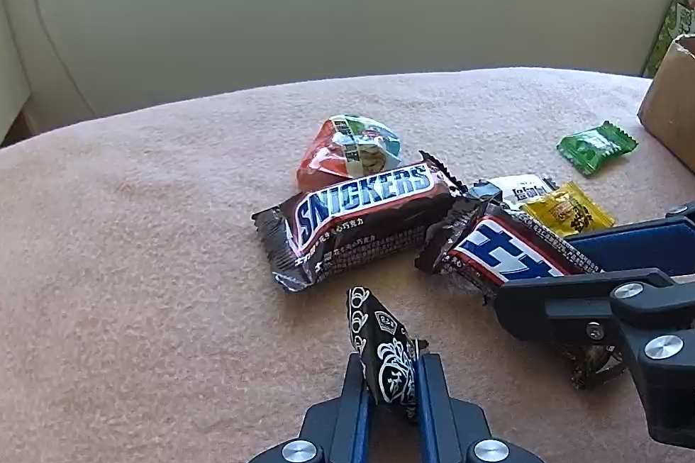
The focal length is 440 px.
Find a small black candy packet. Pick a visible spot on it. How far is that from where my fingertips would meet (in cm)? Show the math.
Where the fingertips would meet: pixel (393, 368), depth ≈ 13.1 cm
Small black candy packet: pixel (382, 344), depth ≈ 10.9 cm
Forward = object depth − fingertip depth = 10.9 − 13.1 = -2.2 cm
Right of the fingertips ≈ -0.3 cm
Down from the fingertips ≈ -1.2 cm
Distance = √(forward² + right² + down²) = √((-2.2)² + (-0.3)² + (-1.2)²) = 2.5 cm
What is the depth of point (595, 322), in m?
0.095
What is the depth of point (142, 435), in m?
0.104
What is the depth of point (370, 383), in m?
0.103
